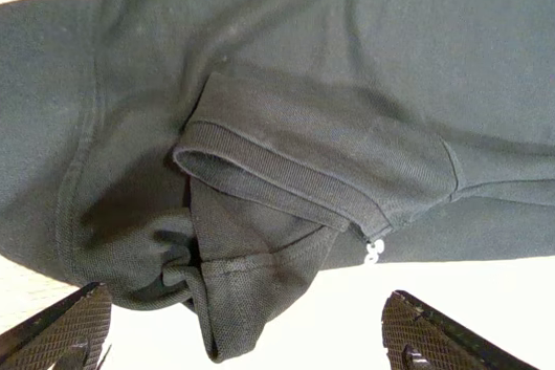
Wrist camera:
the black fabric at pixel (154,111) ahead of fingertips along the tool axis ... 0.118 m.
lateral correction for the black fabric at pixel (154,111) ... Left.
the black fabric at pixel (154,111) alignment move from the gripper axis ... Left: 0.053 m, then up: 0.024 m.
